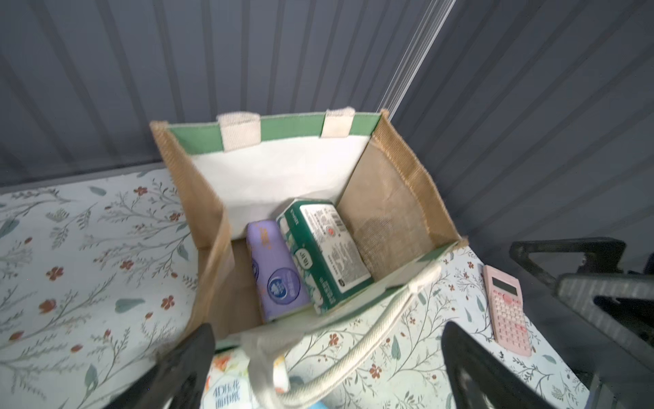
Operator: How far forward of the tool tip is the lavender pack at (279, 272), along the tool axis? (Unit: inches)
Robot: 6.9 in.
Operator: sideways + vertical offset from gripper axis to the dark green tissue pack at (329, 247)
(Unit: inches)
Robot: Right 0.1 in, down 3.9 in.
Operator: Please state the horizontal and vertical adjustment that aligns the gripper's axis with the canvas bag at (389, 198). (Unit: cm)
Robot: Right 8.0 cm, down 3.8 cm.
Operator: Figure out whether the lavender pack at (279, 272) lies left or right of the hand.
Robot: Left.
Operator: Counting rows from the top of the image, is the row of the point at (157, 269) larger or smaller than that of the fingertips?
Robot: Smaller.
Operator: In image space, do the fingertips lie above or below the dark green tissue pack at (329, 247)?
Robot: Below.
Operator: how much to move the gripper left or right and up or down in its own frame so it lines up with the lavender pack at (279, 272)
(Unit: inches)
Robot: Left 2.5 in, down 5.1 in.
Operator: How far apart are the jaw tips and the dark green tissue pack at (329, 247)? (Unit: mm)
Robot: 212 mm.
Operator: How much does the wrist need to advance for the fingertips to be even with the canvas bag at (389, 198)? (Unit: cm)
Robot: 20.1 cm.
